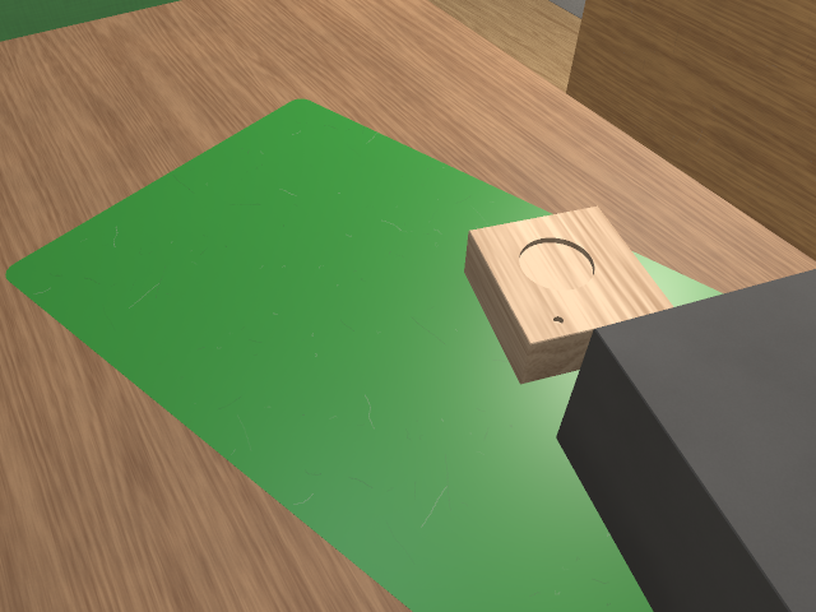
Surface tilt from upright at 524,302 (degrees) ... 90 degrees
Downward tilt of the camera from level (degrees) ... 48 degrees
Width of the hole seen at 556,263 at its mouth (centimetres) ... 4cm
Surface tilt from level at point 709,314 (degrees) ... 0 degrees
